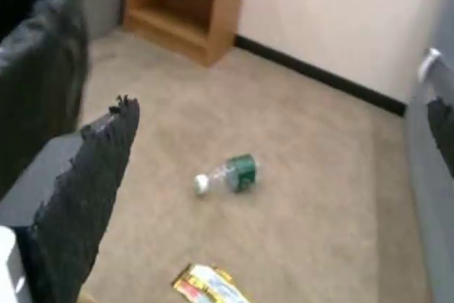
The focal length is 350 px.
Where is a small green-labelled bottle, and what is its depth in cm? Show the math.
Pixel: (230, 175)
Edge pixels: (195, 182), (256, 170)
Size in the image = sqrt((256 - 195)^2 + (182 - 170)^2) = 62 px
True size ≈ 15.2 cm
Distance from the camera = focal length * true size / size in the image = 350 * 15.2 / 62 = 85.8 cm
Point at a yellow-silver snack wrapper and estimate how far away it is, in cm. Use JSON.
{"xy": [220, 301], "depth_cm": 61.7}
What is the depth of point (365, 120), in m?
1.439
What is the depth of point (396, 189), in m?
1.089
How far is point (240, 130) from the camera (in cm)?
111.0
